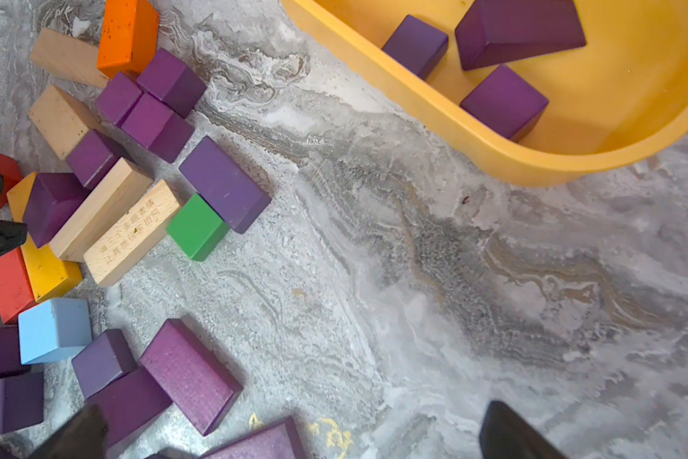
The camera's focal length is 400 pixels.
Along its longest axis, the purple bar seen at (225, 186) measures 63 mm.
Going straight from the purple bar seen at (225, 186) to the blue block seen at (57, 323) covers 132 mm.
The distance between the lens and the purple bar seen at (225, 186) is 252 mm.
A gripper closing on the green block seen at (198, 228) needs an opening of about 32 mm.
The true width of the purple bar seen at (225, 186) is 29 mm.
